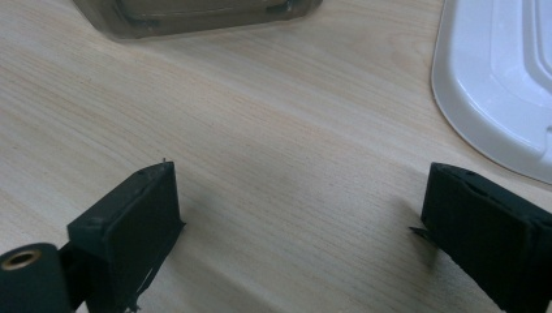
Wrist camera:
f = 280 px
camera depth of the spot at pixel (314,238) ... 3.8 inches.
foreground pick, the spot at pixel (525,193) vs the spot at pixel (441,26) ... The spot at pixel (525,193).
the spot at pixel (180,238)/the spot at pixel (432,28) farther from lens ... The spot at pixel (432,28).
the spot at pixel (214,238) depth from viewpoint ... 3.8 inches.
